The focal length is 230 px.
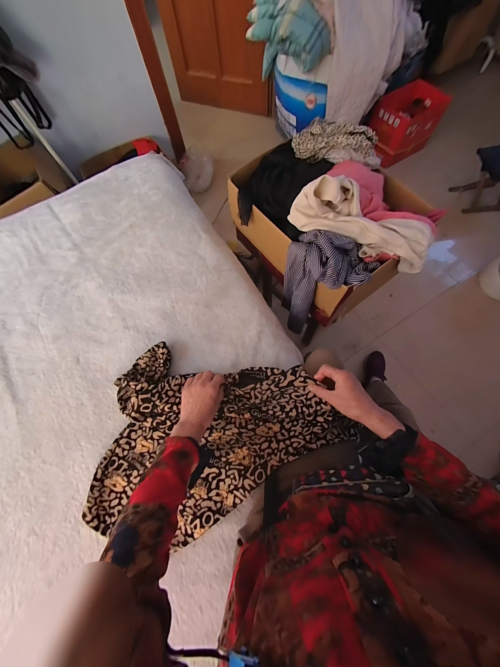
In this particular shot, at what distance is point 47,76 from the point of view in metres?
1.006

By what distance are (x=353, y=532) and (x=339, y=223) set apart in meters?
0.543

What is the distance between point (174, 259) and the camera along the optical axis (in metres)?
0.657

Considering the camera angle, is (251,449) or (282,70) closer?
(251,449)

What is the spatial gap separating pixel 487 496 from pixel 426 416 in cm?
90.4

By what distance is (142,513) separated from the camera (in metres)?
0.286

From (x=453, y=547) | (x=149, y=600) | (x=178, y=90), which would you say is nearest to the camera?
(x=149, y=600)

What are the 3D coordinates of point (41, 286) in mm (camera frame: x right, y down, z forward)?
(-568, -128, 632)

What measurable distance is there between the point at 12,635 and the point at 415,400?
135.6cm

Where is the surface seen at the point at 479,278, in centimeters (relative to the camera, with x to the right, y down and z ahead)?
(117.5, -28.2, 118.4)

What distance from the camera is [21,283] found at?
63.7 cm

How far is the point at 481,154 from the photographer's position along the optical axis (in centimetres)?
122.6

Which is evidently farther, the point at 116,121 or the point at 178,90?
the point at 178,90

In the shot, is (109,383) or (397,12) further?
(397,12)

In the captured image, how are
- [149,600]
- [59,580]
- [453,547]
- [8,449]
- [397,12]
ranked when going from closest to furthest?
[149,600] < [453,547] < [59,580] < [8,449] < [397,12]

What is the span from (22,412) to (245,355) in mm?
523

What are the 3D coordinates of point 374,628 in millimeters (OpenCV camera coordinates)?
(90, 214, 168)

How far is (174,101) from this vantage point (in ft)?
5.753

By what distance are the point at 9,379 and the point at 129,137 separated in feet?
4.720

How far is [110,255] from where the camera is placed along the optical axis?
66.3 centimetres

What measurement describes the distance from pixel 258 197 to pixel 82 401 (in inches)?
26.04

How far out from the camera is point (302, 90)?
1204 mm

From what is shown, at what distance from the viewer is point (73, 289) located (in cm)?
62.9
